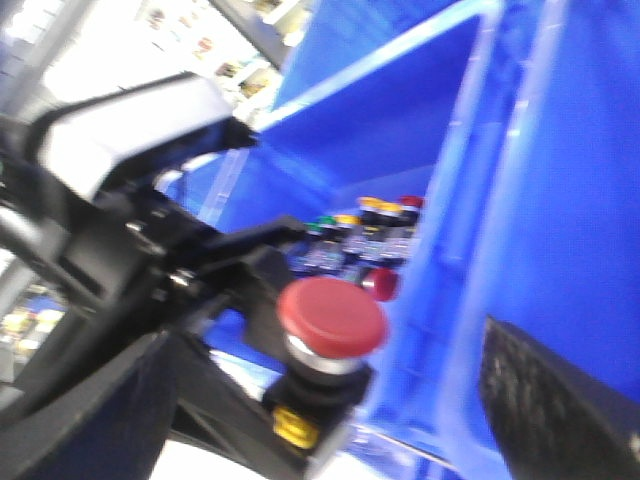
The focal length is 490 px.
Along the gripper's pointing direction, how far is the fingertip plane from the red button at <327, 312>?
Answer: 4 cm.
